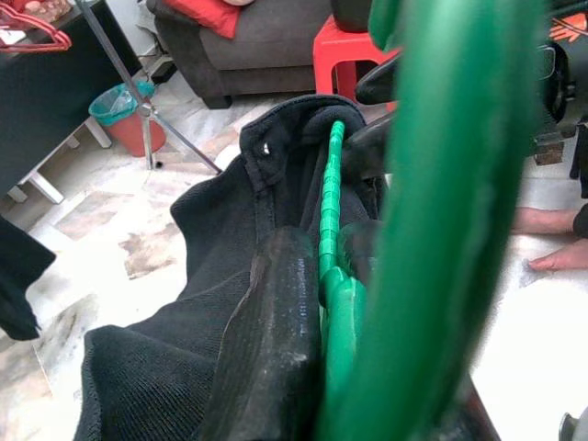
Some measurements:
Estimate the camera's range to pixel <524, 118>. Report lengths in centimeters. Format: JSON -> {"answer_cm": 6.5}
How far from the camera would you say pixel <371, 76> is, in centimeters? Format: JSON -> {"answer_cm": 21.8}
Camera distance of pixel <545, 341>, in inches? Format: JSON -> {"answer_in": 33.8}
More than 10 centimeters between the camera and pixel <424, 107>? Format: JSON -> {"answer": false}
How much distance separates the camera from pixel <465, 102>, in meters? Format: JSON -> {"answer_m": 0.060}
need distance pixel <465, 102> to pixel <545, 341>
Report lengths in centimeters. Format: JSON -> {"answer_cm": 100.7}
